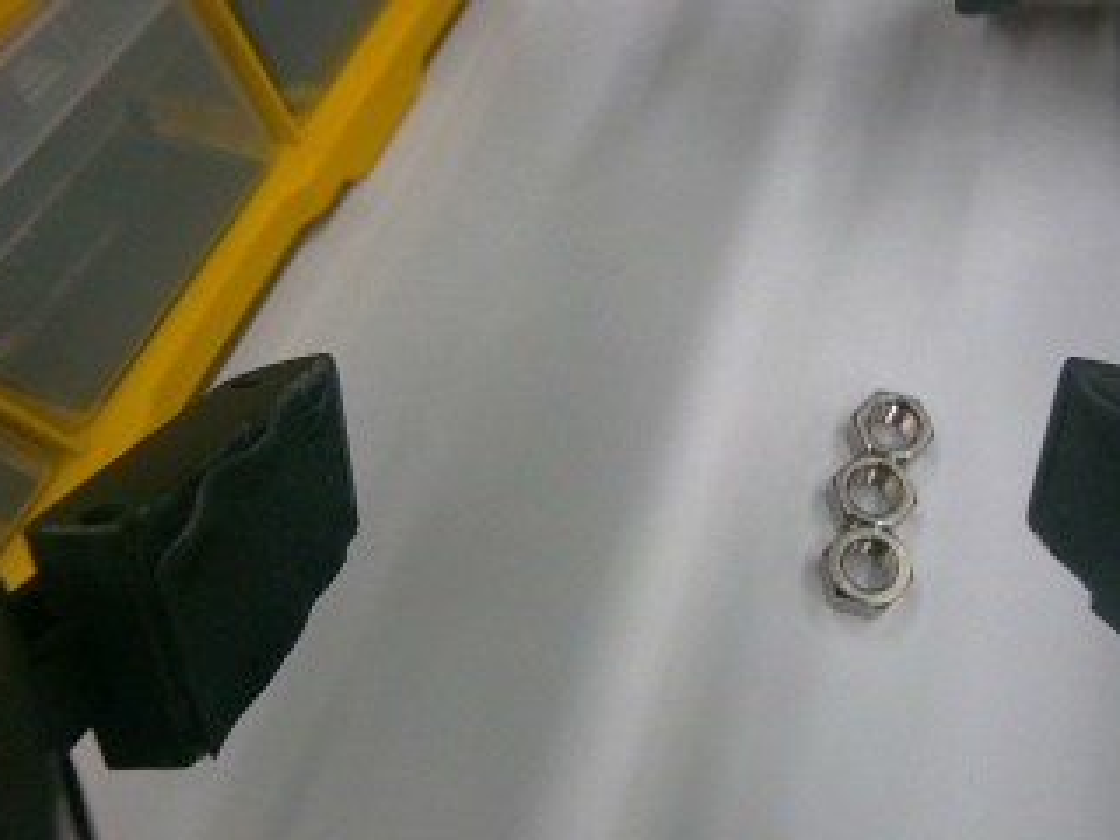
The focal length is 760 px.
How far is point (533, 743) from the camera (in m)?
0.20
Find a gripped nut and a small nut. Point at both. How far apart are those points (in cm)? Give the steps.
Gripped nut: pixel (873, 498), depth ≈ 21.8 cm
Small nut: pixel (890, 421), depth ≈ 22.7 cm
Gap in the image plane ≈ 2.3 cm
Depth gap = 22.7 − 21.8 = 0.9 cm
Distance = √(gap in the image plane² + depth gap²) = √(2.3² + 0.9²) = 2.5 cm
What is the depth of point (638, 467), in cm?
22.8
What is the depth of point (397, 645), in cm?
20.8
